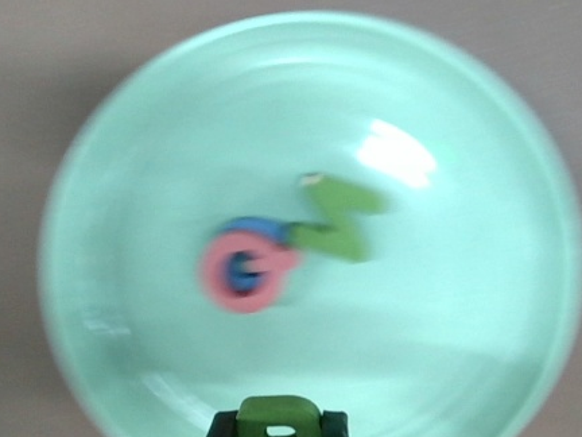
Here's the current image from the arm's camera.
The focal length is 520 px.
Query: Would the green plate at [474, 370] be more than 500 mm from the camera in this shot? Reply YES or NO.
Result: NO
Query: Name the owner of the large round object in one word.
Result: Unknown
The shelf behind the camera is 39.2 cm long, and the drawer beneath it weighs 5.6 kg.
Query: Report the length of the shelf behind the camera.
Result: The shelf is 39.2 cm long.
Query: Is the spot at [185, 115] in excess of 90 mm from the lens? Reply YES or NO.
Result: YES
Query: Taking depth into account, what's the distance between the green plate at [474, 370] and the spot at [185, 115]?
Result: about 152 mm
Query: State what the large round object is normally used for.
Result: It is normally used for serving or holding food.
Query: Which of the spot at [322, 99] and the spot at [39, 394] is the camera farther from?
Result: the spot at [39, 394]
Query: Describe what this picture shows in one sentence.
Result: A blurry view from above shows a mint-green plate holding pink, blue and green letter-shaped pieces, with another green piece between dark gripper jaws at the bottom edge.
